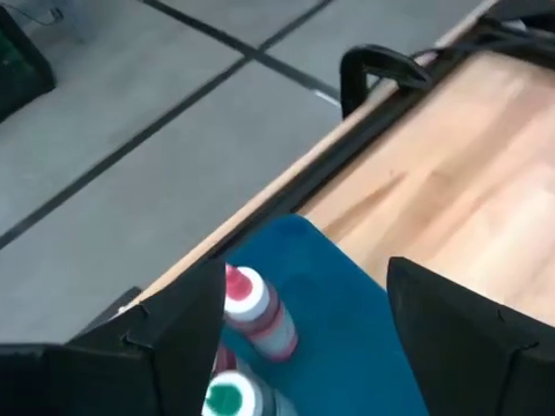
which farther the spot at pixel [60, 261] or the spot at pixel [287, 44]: spot at pixel [287, 44]
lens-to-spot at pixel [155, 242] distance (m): 1.43
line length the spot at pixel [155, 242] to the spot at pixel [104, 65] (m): 1.42
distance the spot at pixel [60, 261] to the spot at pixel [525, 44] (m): 1.61
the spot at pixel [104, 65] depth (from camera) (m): 2.26
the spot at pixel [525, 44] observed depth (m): 0.39
